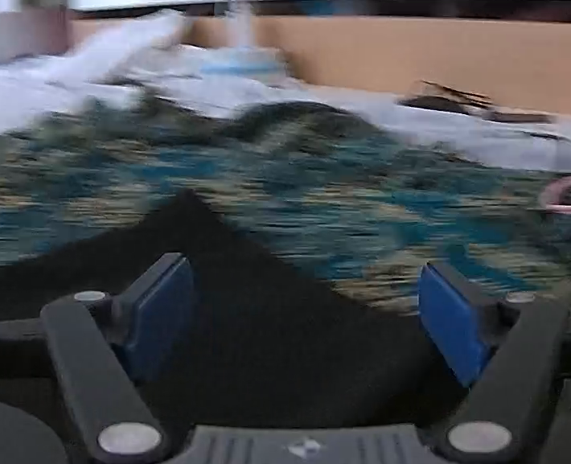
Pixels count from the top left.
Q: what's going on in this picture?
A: an open gripper with blue pads is over dark and patterned fabric, with white material and a tan panel blurred in the background.
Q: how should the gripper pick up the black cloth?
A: pinch a raised fold or the pointed corner gently between the fingers and lift slowly.
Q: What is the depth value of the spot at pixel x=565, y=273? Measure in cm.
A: 28.2
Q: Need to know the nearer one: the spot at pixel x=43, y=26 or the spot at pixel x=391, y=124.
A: spot at pixel x=391, y=124
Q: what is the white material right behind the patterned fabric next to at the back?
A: a tan panel
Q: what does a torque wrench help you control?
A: how tightly a bolt is turned
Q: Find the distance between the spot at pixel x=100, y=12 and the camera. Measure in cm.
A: 140.6
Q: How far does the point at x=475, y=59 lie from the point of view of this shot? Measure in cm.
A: 71.4
